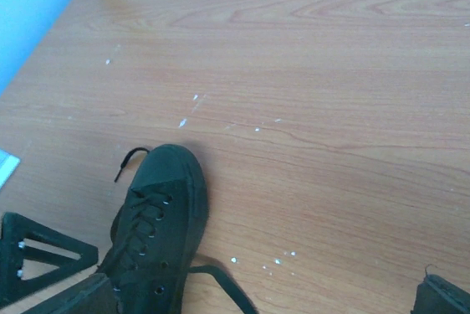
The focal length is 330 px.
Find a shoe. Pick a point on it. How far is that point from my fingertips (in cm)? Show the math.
Where the fingertips would meet: at (264, 292), depth ≈ 9.5 cm
Shoe: at (158, 226), depth ≈ 28.9 cm
Forward = object depth − fingertip depth = 28.9 − 9.5 = 19.4 cm
Right of the fingertips ≈ -9.1 cm
Down from the fingertips ≈ 1.1 cm
Straight-line distance = √(forward² + right² + down²) = √(19.4² + (-9.1)² + 1.1²) = 21.5 cm
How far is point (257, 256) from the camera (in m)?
0.294
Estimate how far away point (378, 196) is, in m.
0.283
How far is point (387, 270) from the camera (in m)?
0.255
